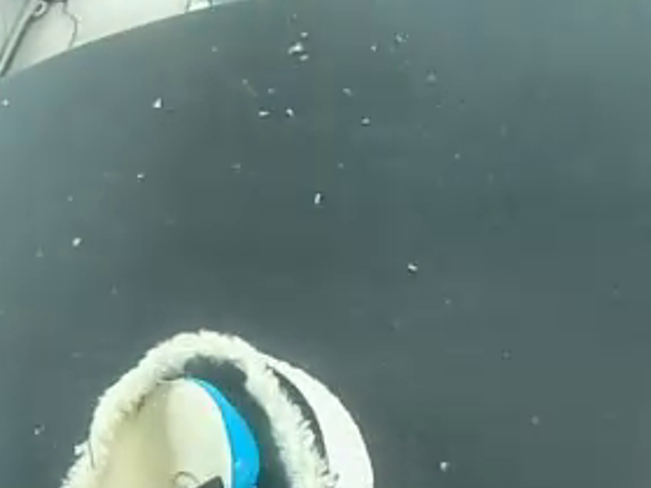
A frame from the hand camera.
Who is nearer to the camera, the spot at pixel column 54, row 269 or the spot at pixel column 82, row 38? It looks like the spot at pixel column 54, row 269 is nearer.
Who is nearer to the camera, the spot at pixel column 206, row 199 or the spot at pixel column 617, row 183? It looks like the spot at pixel column 617, row 183 is nearer.
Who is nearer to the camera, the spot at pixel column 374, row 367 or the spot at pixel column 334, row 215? It looks like the spot at pixel column 374, row 367 is nearer.
